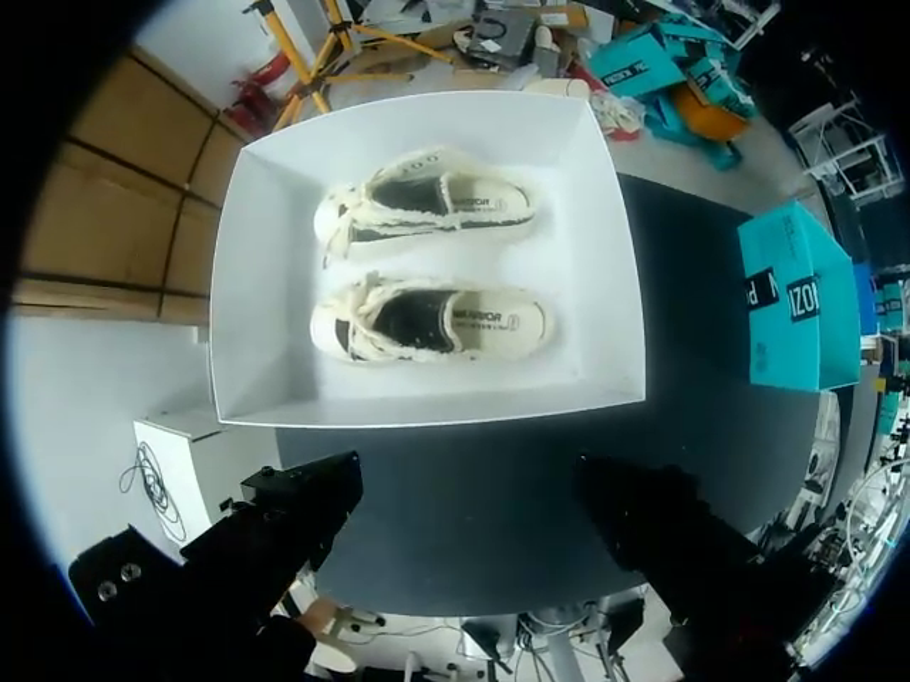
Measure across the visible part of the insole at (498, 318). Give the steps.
Actual size ≈ 6.9 cm
Opposite edges: (494, 356), (501, 292)
Size in pixels = √((501 - 494)² + (356 - 292)²) = 64 px
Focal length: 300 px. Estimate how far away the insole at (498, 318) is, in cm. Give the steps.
Distance from the camera = focal length · actual size / size in pixels = 300 · 6.9 / 64 = 32.3 cm
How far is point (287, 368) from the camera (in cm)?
33.7
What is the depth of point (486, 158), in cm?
32.1
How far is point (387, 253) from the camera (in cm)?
33.8
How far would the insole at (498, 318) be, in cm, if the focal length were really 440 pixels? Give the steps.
Distance from the camera = focal length · actual size / size in pixels = 440 · 6.9 / 64 = 47.4 cm
